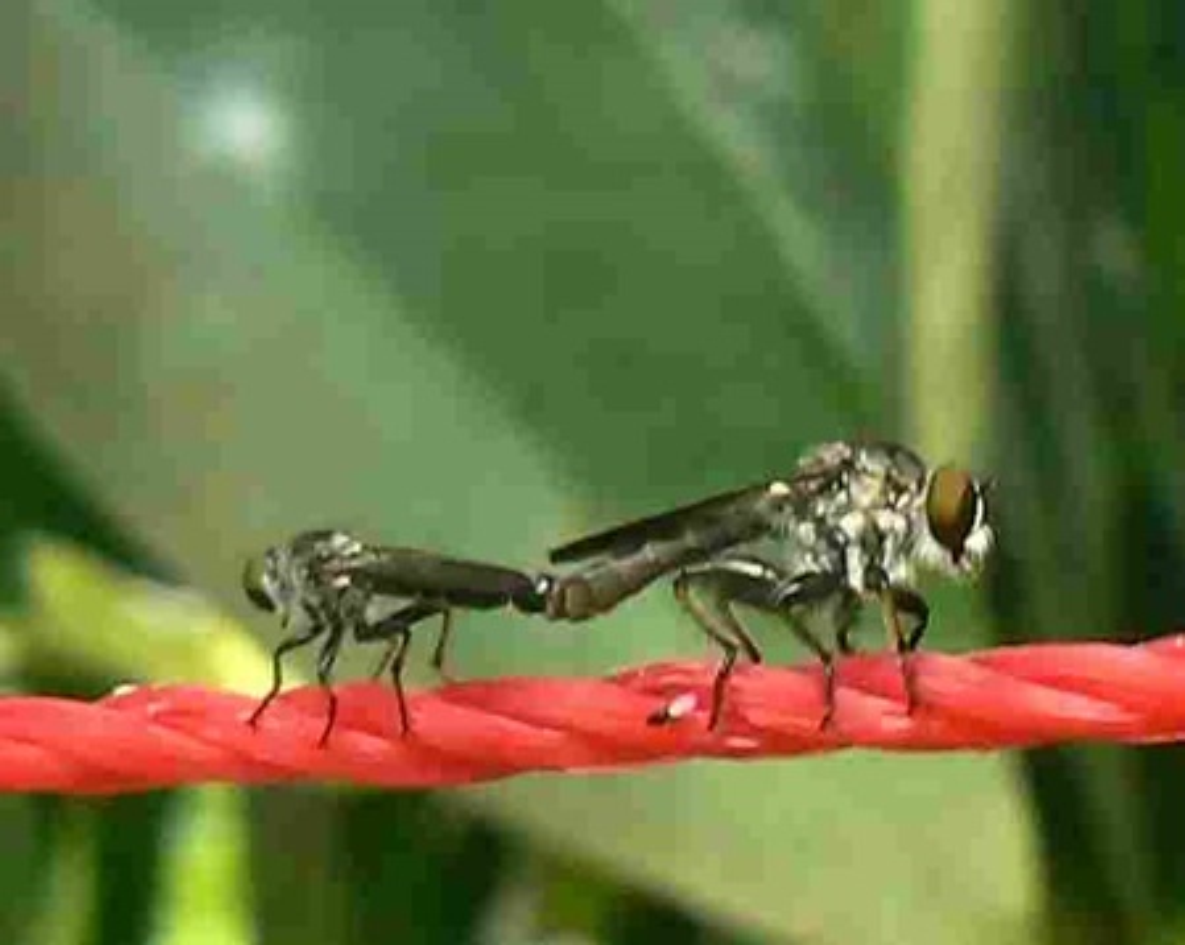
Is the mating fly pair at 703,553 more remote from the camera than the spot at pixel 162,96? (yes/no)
no
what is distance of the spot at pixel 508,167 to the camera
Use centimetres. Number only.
14.2
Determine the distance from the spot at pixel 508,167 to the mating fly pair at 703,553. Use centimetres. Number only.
3.2
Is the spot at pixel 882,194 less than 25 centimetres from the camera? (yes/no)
yes
